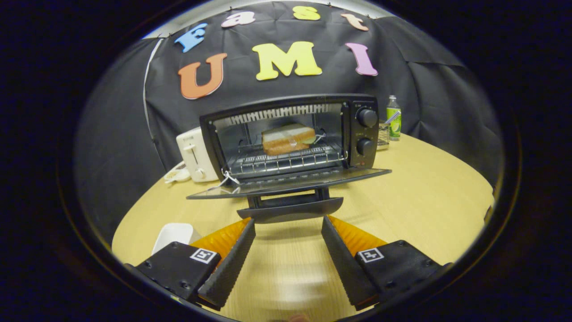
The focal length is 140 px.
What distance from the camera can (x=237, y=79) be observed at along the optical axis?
0.580m

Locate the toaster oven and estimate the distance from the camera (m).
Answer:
(362, 132), 0.233 m

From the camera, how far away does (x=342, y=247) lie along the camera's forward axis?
8.1 cm

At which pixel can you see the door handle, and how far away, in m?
[290, 210], 0.133 m

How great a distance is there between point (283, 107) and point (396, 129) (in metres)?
0.463

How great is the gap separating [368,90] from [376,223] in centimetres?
81.1

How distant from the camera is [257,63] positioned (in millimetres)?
562

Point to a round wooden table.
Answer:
[424, 201]

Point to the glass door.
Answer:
(286,182)

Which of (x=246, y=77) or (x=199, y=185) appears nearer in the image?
(x=199, y=185)

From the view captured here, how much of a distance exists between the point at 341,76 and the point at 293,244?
838 mm

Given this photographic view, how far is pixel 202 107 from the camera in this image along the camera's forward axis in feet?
1.967

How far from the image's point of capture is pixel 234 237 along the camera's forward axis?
9.9 cm

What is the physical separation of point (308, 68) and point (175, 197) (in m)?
0.847

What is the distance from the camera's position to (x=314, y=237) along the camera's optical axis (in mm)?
171

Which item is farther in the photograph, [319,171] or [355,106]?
[319,171]

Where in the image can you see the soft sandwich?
(288, 139)

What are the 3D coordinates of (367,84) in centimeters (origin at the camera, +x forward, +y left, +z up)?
(61.2, -44.2, 51.8)

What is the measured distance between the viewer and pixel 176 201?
26.7 centimetres

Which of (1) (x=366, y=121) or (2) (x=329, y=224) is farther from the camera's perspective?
(1) (x=366, y=121)

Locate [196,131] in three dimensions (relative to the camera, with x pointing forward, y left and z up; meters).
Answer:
(0.287, 0.226, 0.087)

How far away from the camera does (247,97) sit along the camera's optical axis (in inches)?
24.49
